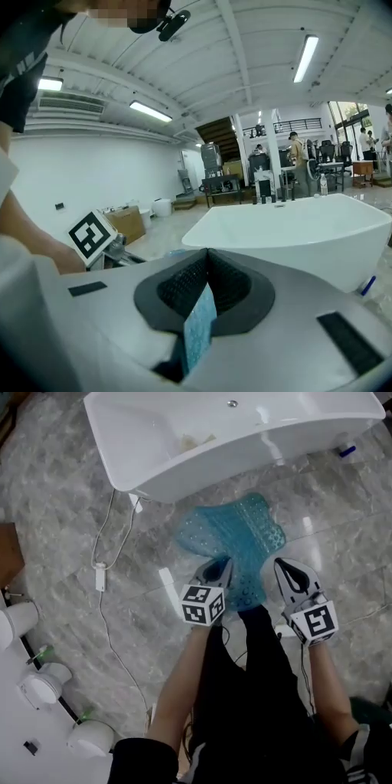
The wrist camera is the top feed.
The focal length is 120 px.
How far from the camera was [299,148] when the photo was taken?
1.73 m

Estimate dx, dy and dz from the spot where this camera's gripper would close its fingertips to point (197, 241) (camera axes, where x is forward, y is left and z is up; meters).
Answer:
(0.648, -0.003, -0.258)

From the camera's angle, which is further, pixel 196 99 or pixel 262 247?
pixel 196 99

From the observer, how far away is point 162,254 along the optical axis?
5.193ft

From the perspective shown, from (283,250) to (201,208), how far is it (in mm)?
3094

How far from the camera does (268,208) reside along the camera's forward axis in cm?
95.2

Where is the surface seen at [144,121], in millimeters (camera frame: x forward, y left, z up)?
(2951, 1568, 2174)

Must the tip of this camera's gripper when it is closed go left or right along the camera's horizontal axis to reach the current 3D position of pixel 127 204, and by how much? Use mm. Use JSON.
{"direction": "left", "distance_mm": 1779}

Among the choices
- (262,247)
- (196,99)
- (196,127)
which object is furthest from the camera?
(196,127)

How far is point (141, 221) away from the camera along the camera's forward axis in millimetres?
2399

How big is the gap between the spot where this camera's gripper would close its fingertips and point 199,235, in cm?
77.4

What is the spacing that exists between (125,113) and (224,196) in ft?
11.81

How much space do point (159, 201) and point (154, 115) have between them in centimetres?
232.6

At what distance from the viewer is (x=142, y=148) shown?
348.2 cm

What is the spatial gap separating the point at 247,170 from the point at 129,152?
364.7 cm

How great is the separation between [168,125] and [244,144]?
265.4cm

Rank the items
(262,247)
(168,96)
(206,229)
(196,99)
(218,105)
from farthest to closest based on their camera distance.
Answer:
(218,105), (196,99), (168,96), (206,229), (262,247)

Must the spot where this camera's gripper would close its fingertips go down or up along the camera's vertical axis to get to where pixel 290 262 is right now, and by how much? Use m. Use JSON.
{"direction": "down", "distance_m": 0.306}

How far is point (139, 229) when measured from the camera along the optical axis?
234.5cm

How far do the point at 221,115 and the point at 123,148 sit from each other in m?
3.03

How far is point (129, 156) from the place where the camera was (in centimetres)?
309.7

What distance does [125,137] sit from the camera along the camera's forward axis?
2.82 meters

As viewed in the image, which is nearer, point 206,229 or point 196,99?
point 206,229

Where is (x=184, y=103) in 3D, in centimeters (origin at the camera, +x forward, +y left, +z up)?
(249.4, 35.8, 235.0)

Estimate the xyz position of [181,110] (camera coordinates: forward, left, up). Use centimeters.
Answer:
(250.5, 41.9, 212.6)

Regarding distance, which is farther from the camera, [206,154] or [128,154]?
[206,154]

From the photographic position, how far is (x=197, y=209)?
352.5 cm
